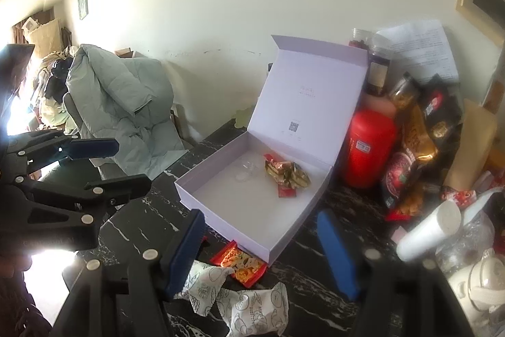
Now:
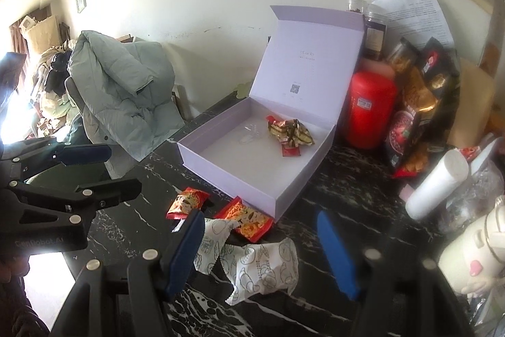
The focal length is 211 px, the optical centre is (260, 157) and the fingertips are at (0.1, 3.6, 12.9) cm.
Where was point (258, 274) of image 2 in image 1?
[251, 319]
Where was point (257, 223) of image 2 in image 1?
[251, 268]
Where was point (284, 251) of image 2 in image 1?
[276, 298]
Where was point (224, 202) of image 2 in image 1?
[220, 244]
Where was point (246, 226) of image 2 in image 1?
[241, 271]
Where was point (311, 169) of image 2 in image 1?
[305, 212]
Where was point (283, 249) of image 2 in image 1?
[275, 296]
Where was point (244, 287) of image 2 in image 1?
[238, 330]
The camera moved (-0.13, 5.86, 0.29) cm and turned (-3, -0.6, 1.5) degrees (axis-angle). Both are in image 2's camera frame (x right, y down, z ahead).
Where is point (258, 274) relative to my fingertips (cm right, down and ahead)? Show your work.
Match in image 1: (251, 319)
Lens distortion: too large to triangulate
Depth ~ 21.0 cm
Right of the camera ~ -0.2 cm
Down from the camera ~ 13.1 cm
Offset = (right, down, depth) - fingertips = (-0.2, 13.1, 21.0) - (0.1, 3.6, 12.9) = (-0.3, 9.5, 8.1) cm
Between the fingers? no
